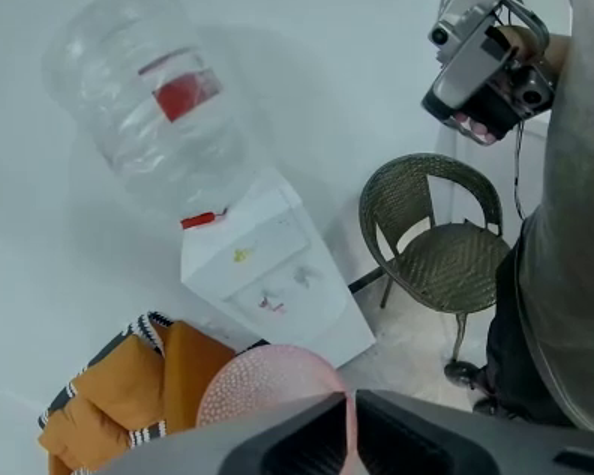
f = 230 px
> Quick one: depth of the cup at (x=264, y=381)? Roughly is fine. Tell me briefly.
Around 108 mm.
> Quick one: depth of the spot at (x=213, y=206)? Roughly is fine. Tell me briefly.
Around 461 mm.
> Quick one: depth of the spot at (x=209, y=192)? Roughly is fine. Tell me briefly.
Around 439 mm.
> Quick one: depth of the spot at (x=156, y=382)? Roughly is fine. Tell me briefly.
Around 708 mm.
